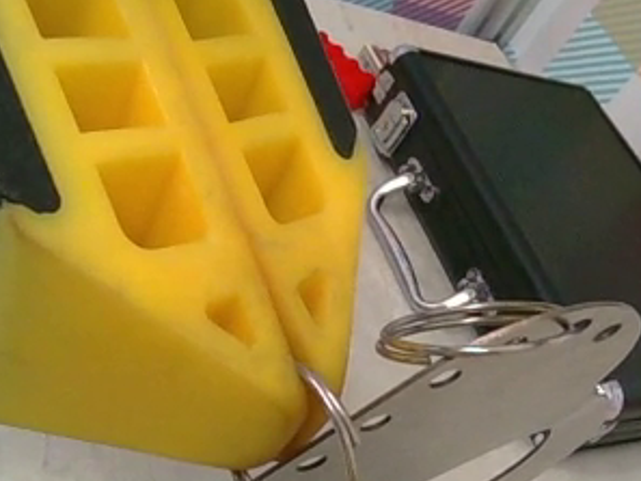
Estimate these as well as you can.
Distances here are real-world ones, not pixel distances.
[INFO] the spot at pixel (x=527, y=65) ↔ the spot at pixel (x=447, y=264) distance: 15.9 inches.
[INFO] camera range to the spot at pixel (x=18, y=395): 3.7 inches.
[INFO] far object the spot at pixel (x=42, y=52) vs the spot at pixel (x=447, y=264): The spot at pixel (x=447, y=264).
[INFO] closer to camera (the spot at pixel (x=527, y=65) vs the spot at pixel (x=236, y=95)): The spot at pixel (x=236, y=95).
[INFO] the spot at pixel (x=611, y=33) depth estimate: 30.5 inches.
